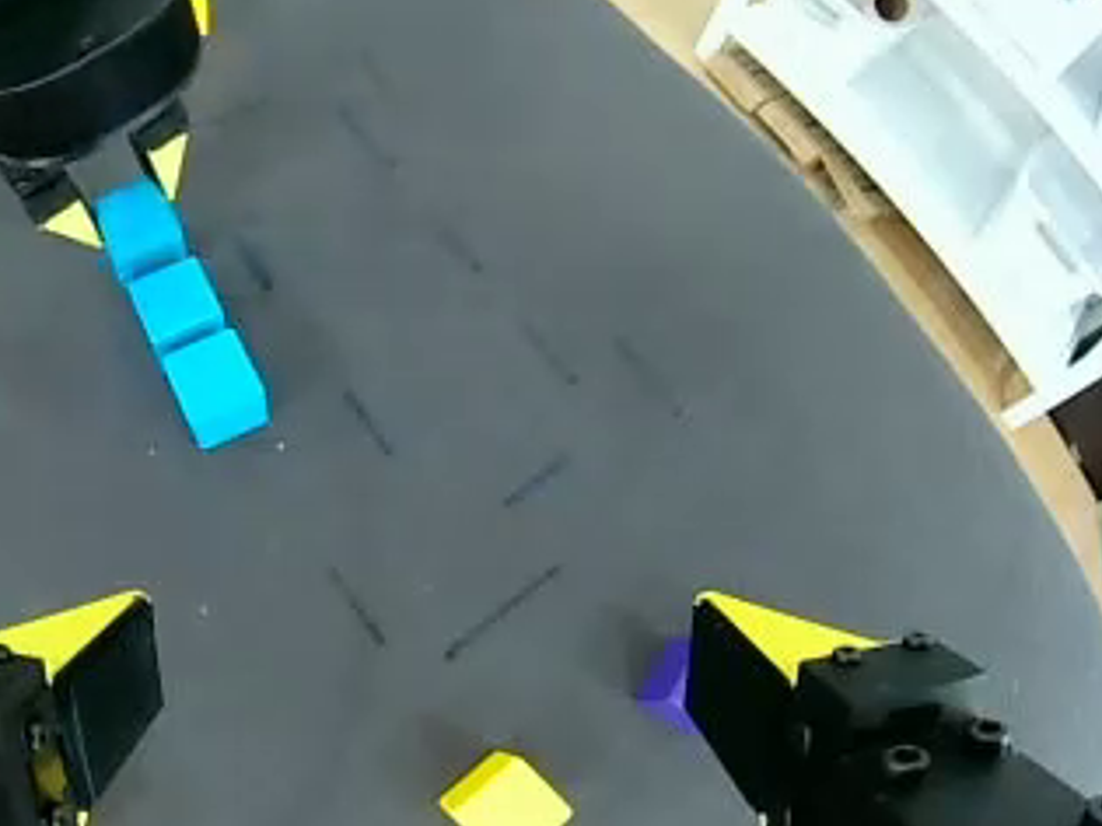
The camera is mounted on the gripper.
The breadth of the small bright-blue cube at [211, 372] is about 0.031 m.
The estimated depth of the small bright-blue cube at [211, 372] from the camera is 0.259 m.
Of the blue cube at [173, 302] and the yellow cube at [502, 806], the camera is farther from the blue cube.
